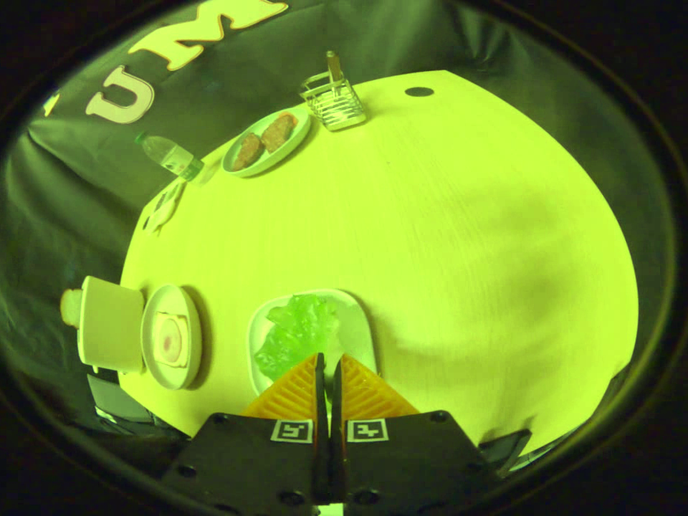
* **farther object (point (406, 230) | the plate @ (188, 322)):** plate @ (188, 322)
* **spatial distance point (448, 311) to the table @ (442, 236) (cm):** 8.7
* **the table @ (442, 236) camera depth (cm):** 22.7
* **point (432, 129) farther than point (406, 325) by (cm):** 8.7
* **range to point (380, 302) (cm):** 22.5
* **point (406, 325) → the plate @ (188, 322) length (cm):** 31.3
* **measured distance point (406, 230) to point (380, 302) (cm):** 9.2
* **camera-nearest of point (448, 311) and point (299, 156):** point (448, 311)
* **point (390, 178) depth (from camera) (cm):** 28.1
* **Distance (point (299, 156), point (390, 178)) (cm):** 18.6
